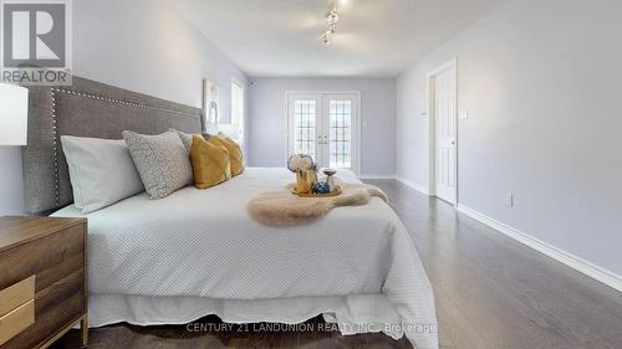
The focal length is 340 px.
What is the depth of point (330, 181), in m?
2.130
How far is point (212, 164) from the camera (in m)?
2.426
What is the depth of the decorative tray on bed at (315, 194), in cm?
197.3
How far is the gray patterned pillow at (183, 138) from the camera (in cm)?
265.7
